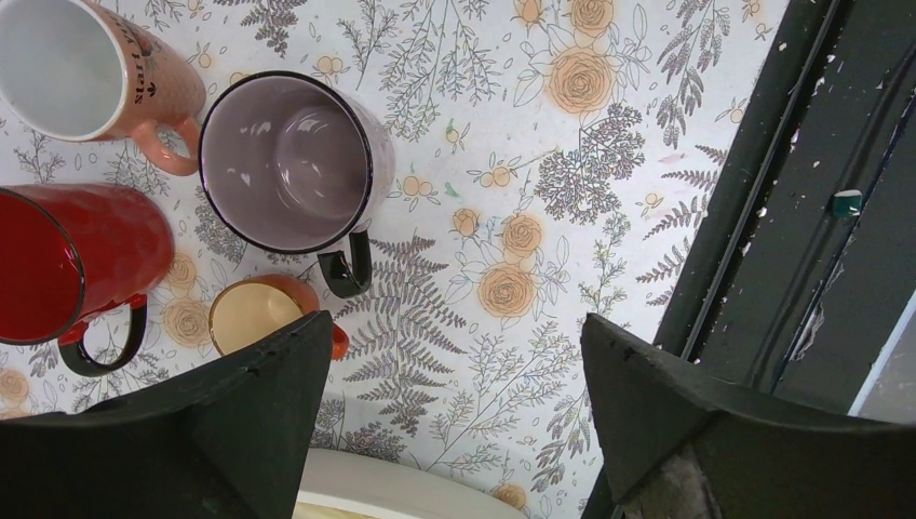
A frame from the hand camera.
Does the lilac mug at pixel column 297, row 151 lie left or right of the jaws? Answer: left
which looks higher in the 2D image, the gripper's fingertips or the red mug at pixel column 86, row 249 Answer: the red mug at pixel column 86, row 249
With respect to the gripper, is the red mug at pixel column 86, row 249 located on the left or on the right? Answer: left
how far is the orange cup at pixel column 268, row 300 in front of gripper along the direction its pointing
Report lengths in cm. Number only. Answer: 8.2
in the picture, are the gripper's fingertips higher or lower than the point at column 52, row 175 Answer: lower
